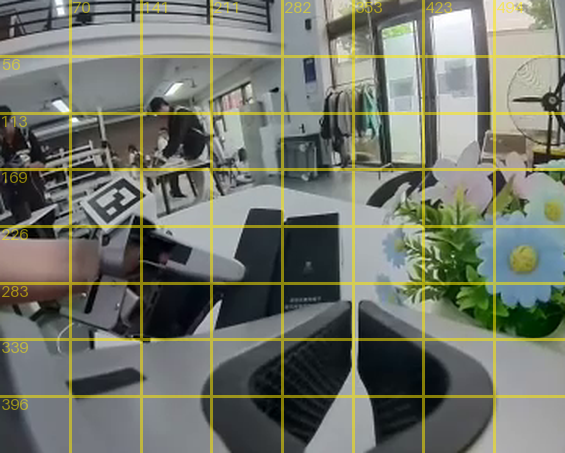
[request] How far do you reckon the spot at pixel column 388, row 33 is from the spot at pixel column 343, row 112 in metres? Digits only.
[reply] 1.46
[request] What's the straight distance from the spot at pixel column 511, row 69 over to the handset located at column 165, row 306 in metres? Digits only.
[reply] 3.56
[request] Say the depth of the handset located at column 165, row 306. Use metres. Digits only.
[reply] 0.23
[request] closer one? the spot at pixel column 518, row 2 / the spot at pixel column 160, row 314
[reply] spot at pixel column 160, row 314
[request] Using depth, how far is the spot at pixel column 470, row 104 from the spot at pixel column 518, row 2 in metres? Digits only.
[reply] 1.51
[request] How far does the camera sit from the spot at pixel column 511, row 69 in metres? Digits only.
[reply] 1.53
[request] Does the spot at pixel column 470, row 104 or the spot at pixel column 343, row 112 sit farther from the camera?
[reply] spot at pixel column 343, row 112
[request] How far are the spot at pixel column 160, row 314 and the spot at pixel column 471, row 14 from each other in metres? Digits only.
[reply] 3.81
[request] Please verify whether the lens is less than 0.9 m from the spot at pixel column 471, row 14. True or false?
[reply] false
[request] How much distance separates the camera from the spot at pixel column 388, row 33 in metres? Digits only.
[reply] 2.59
